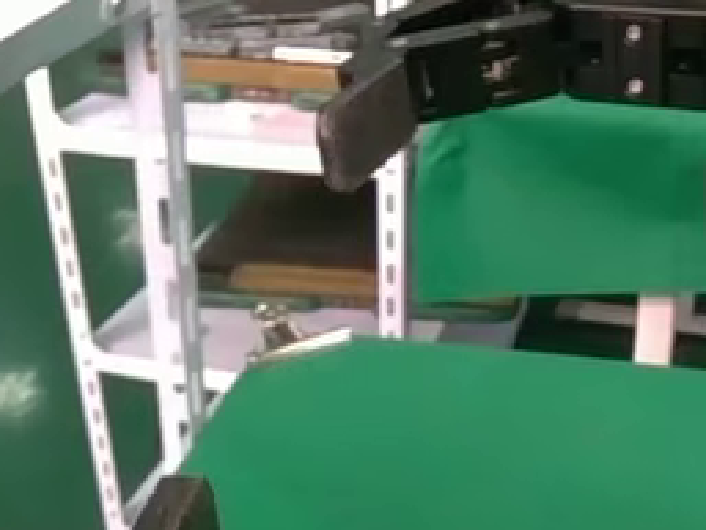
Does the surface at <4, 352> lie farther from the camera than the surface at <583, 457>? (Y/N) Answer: Y.
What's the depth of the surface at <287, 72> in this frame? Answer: 5.2 ft.
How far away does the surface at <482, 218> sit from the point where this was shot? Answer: 4.6 ft.
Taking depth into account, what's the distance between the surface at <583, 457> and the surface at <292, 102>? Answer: 3.3 ft.
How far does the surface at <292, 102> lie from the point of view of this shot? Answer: 5.3 ft.
